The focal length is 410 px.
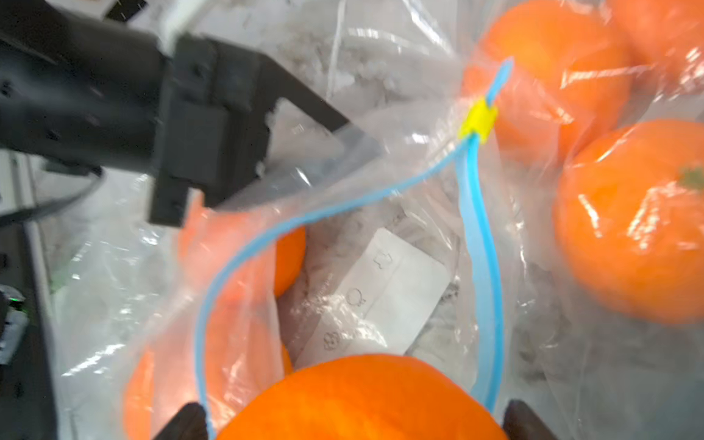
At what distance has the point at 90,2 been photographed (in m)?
0.477

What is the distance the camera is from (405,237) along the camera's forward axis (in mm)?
247

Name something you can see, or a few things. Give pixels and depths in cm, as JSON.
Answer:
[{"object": "zip-top bag", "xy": [678, 35], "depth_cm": 16.9}]

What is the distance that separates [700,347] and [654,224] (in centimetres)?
7.7

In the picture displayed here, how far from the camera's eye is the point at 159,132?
14.1 centimetres

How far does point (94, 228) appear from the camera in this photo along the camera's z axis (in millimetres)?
342

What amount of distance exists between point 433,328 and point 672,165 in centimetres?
12.8

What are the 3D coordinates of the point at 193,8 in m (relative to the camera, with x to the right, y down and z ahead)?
(-0.062, -0.077, 0.155)

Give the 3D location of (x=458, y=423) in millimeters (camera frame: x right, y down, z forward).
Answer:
(18, 33, 74)

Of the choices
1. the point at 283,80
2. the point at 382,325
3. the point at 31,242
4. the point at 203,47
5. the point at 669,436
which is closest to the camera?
the point at 203,47

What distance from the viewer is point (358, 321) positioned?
0.240m

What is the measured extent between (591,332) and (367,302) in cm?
11.4

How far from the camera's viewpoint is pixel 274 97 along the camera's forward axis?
0.522 ft

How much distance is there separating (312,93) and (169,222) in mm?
74

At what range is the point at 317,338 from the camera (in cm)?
24.4

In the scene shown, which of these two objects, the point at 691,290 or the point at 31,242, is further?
the point at 31,242

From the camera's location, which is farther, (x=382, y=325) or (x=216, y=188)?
(x=382, y=325)

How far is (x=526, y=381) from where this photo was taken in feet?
0.663
